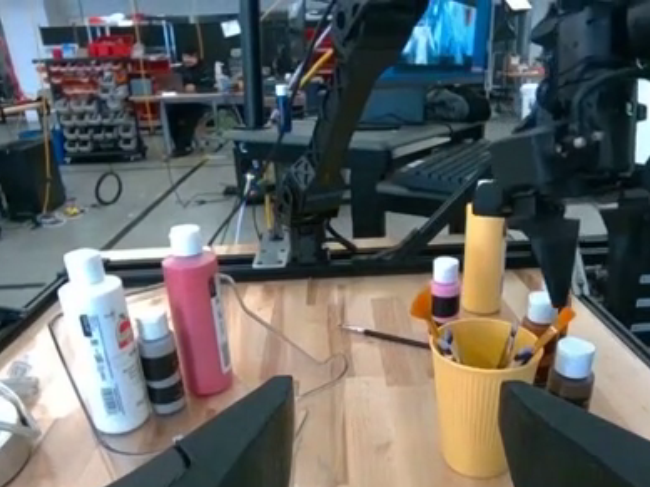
range to the dark bottle at [157, 363] from gripper tips:
44 centimetres.
